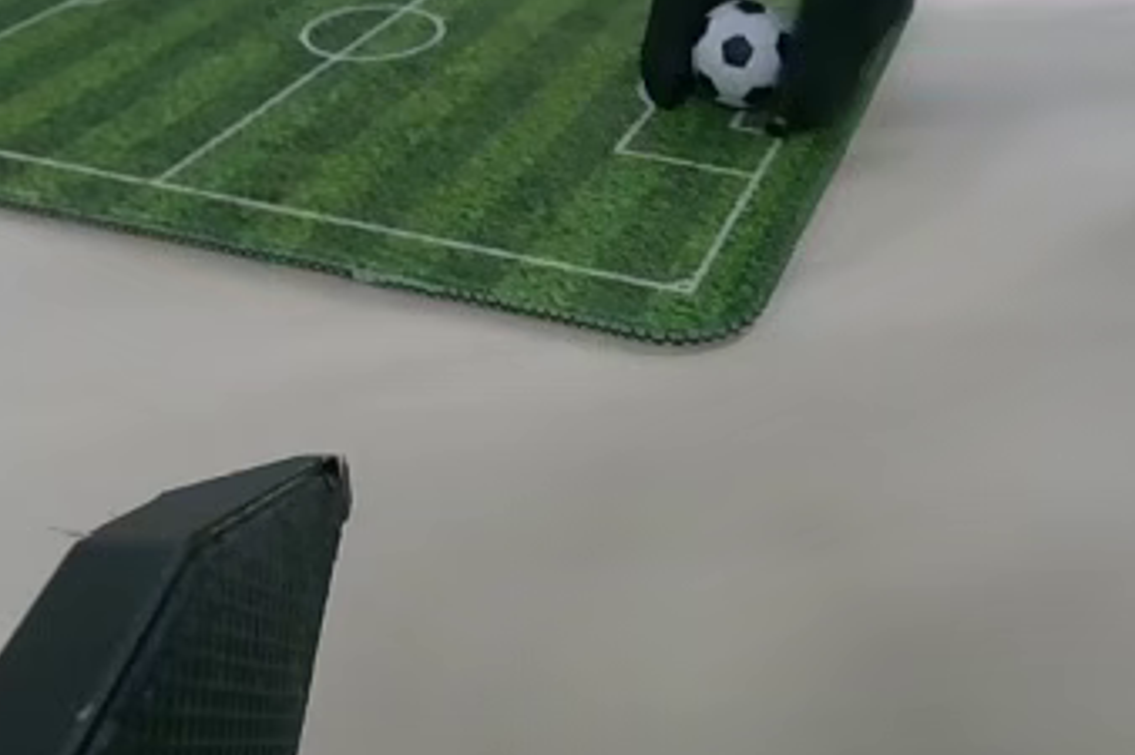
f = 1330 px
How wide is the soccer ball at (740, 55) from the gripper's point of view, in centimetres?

Best guess: 1.8 cm.

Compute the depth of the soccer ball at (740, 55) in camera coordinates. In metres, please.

I'd say 0.281 m.

